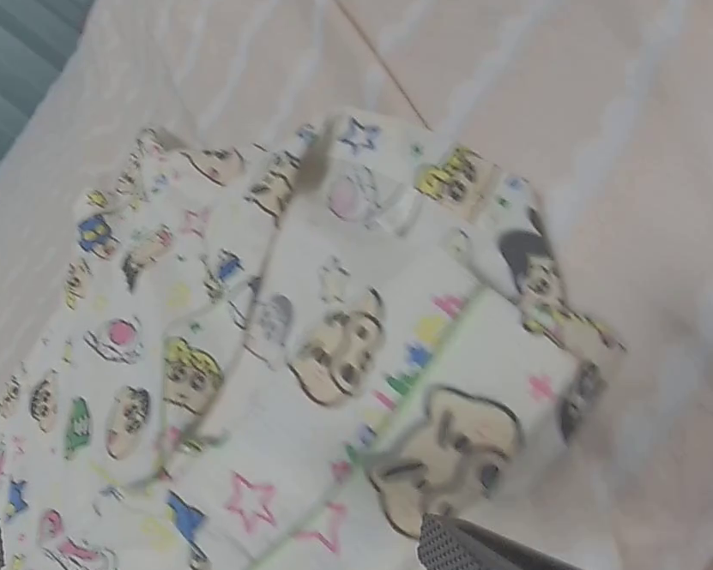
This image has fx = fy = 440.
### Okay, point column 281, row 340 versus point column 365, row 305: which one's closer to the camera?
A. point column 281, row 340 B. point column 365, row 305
B.

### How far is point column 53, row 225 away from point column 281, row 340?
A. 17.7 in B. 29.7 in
A.

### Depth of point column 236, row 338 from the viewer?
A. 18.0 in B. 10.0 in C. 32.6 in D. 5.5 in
B.

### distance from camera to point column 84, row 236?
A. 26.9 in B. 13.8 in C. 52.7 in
B.

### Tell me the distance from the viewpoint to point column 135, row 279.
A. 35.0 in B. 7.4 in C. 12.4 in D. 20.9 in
C.

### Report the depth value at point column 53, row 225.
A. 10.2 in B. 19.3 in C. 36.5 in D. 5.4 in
B.

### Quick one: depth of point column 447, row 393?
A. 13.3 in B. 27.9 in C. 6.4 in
C.

